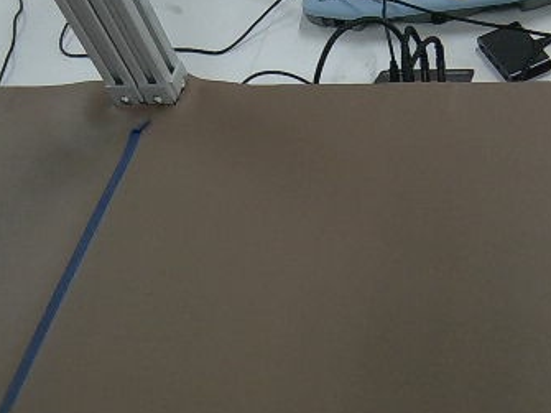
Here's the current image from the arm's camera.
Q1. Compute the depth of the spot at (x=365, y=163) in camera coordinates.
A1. 56.8 cm

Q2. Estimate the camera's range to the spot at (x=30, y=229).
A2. 63.0 cm

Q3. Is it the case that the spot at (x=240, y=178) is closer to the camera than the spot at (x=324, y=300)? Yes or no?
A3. No

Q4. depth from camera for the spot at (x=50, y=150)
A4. 68.5 cm

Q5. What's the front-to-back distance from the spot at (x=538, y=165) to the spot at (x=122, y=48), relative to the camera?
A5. 11.2 cm

